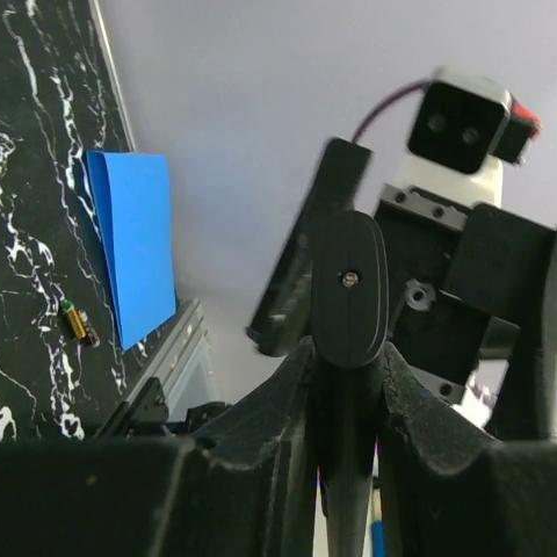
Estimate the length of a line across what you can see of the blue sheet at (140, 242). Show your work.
Physical span ≈ 22.6 cm
Edge pixels: (124, 154), (156, 326)
Apparent span = √((156 − 124)² + (326 − 154)²) = 175 px
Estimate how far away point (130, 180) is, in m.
0.591
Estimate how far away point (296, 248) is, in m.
0.226
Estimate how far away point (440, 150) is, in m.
0.256
